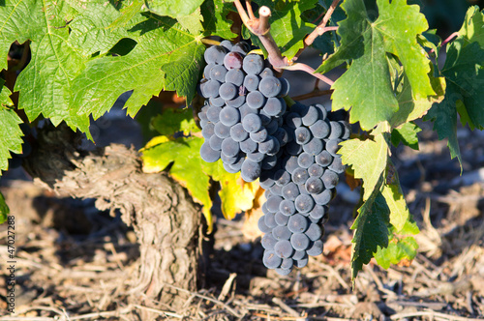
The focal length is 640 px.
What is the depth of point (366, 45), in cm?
45.6
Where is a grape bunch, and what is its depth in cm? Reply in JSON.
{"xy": [301, 187], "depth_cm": 50.8}
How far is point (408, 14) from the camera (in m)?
0.443
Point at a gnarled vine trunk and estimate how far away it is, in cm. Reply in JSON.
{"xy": [136, 207], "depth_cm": 62.9}
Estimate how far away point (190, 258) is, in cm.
64.6
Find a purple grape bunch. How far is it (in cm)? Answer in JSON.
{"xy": [272, 149], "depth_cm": 47.1}
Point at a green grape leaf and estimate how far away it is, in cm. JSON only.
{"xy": [141, 70], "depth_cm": 49.1}
